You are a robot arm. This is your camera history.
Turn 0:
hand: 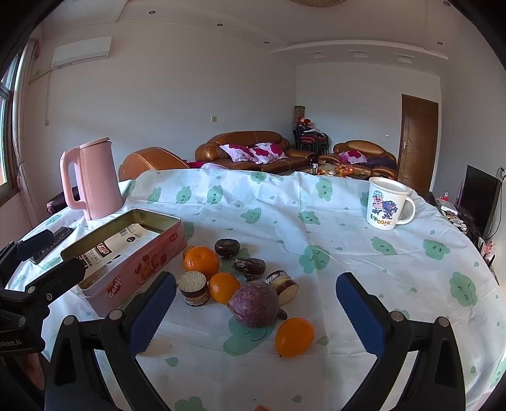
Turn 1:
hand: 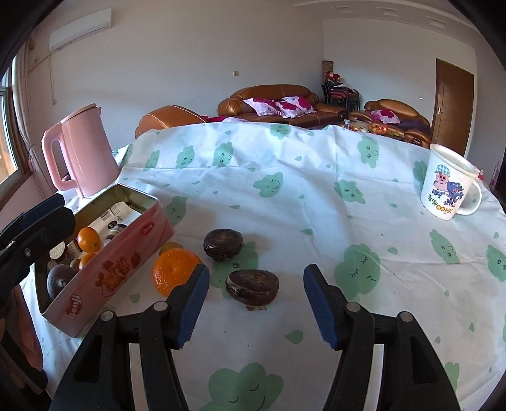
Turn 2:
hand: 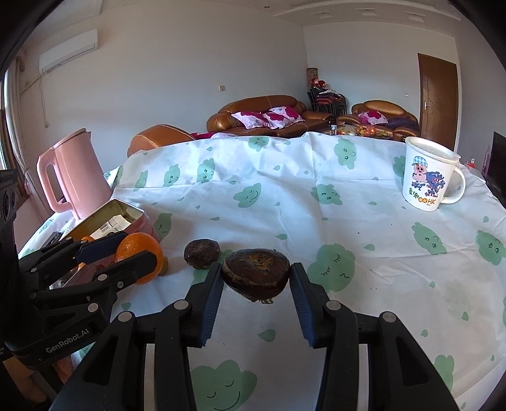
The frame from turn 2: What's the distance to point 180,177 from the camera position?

Estimated at 16.1 inches.

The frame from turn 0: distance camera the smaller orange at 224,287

8.0 inches from the camera.

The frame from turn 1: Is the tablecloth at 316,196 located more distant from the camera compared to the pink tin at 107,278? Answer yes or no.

yes

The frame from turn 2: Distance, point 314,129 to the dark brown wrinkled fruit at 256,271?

~123.4 inches

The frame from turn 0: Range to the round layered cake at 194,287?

It's about 7.8 inches away.

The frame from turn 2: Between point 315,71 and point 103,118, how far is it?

Around 171.6 inches, point to point.

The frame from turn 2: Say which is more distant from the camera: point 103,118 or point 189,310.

Point 103,118 is the more distant one.

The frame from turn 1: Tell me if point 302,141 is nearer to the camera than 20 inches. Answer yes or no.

yes

